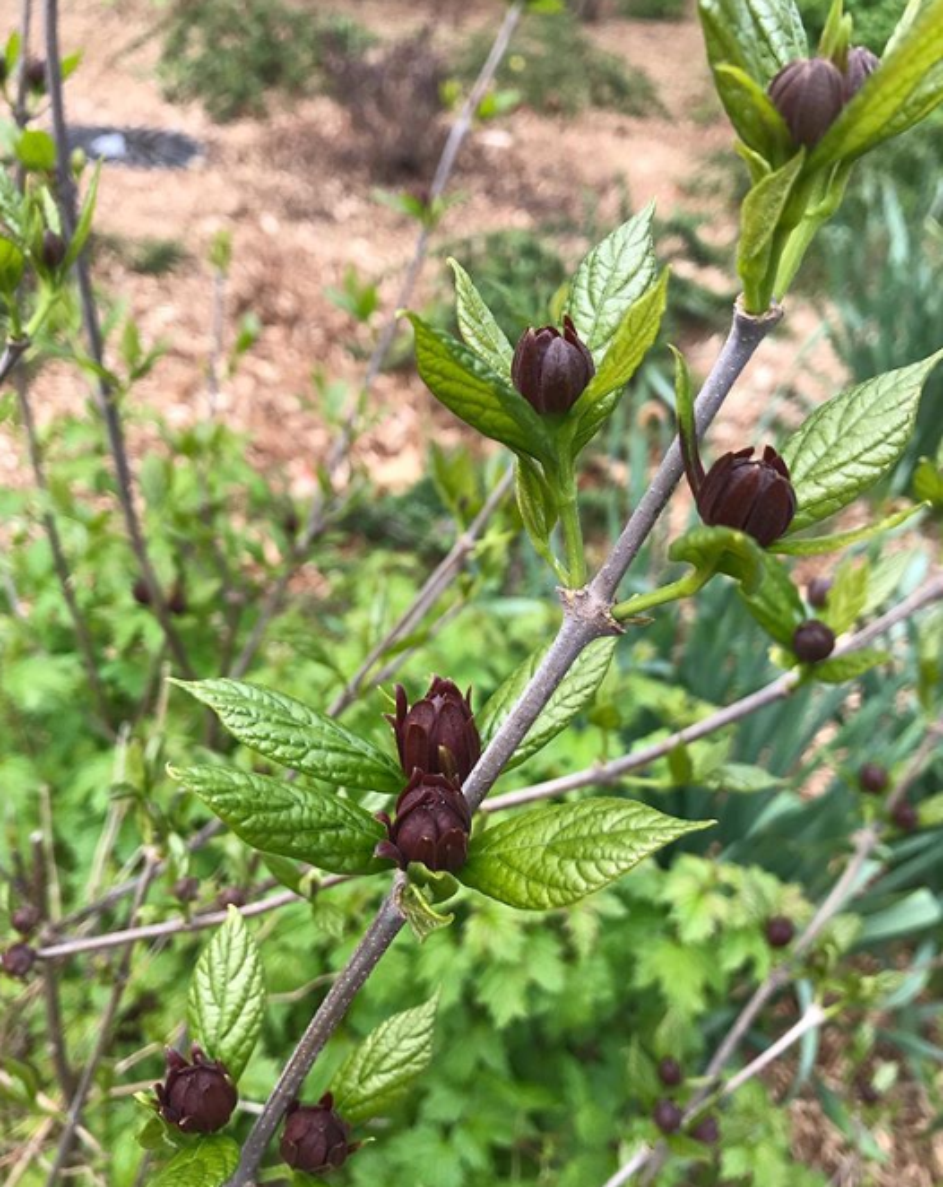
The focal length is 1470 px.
Between the green leaf near (567, 850) and the dark red flower bud near (436, 732), how far is it? Roughly is fine. Answer: 3 centimeters.
So how far is pixel (762, 146) from pixel (278, 804)? Roughly is fine. Answer: 13 centimeters.
From the camera, how far is the dark red flower bud near (436, 732)? Roughly is fine. Answer: 24 centimeters.
